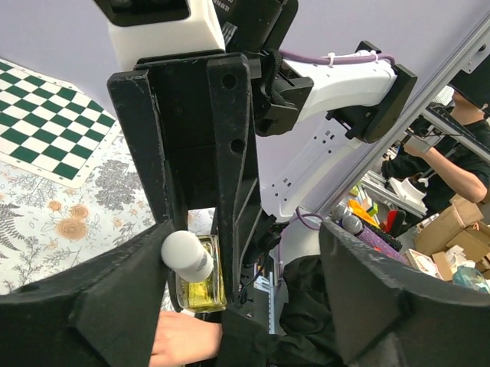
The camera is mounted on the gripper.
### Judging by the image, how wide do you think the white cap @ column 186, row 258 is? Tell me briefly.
Measured across, the white cap @ column 186, row 258 comes to 1.4 cm.

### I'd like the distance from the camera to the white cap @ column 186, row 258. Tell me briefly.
The white cap @ column 186, row 258 has a depth from the camera of 12.6 cm.

